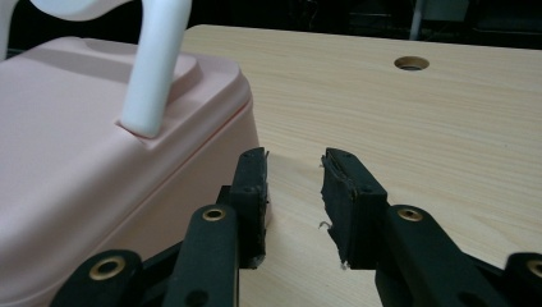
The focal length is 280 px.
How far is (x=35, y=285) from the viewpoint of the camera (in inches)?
3.85

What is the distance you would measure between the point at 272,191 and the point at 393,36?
193.7 cm

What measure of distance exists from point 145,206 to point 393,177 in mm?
230

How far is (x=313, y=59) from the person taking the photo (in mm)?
482

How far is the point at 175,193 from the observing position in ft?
0.448

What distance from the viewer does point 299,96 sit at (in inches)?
15.76

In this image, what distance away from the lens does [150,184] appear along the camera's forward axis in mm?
127

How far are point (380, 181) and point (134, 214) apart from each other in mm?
224

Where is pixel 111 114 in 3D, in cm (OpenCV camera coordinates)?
(-7.8, -1.9, 13.6)

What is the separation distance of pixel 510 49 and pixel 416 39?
1.255 m

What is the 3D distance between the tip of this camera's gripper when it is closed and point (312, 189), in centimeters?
16.8

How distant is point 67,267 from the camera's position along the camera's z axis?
0.341ft

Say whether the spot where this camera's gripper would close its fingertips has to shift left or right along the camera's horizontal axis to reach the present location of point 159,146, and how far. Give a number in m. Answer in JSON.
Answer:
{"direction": "left", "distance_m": 0.061}

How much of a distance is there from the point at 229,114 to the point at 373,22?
221.2 cm

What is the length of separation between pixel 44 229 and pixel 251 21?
1.686 m

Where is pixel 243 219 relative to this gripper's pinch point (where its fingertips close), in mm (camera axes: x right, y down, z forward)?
(-16, 11, -40)

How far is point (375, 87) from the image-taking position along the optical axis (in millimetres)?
391

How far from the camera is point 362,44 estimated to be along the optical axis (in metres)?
0.500

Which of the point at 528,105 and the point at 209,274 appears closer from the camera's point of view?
the point at 209,274

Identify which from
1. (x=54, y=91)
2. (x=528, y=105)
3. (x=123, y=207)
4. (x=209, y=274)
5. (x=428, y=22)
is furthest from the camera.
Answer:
(x=428, y=22)

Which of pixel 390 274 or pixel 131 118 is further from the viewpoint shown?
pixel 131 118

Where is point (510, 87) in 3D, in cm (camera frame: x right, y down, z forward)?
(30.1, -8.2, 34.6)

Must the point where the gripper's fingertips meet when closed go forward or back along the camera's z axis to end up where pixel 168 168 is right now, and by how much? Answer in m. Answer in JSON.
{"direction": "forward", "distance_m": 0.021}

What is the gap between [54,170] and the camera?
11.1 cm

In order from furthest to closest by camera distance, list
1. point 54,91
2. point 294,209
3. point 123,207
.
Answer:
1. point 294,209
2. point 54,91
3. point 123,207

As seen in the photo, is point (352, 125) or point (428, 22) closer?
point (352, 125)

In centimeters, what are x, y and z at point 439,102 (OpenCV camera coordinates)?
(21.0, -6.2, 34.4)
